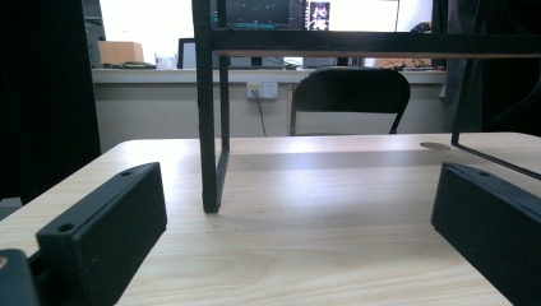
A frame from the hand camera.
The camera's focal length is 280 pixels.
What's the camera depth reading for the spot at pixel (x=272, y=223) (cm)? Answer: 22.4
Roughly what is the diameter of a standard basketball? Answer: About 24 centimetres.
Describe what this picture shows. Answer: A gripper's two dark fingers reach over a pale wood-look table with a black-framed rack on it, with a black chair and a cluttered counter with screens behind.
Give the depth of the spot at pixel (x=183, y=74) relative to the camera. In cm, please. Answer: 143.3
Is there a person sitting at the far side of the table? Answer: No, nobody is sitting there.
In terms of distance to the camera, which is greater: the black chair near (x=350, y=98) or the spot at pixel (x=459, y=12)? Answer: spot at pixel (x=459, y=12)
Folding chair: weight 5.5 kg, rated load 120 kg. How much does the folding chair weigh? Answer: 5.5 kg
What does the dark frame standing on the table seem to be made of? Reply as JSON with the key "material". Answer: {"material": "metal"}
